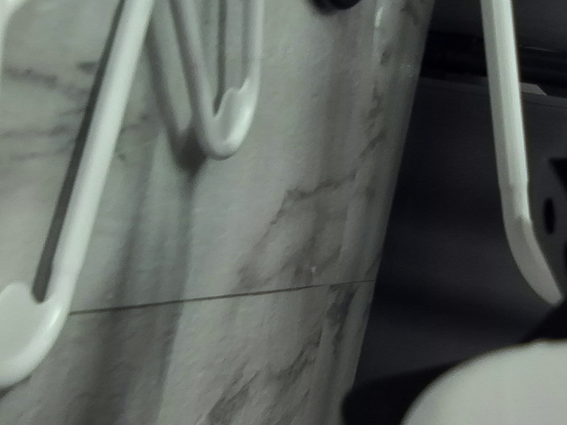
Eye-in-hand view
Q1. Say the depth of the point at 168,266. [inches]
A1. About 9.8in.

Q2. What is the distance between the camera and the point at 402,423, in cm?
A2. About 8.2cm.

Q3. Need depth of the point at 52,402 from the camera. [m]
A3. About 0.196m.

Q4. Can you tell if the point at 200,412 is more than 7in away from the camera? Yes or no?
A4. Yes.

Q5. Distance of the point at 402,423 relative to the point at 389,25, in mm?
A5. About 470mm.

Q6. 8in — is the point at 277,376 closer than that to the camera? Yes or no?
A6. No.

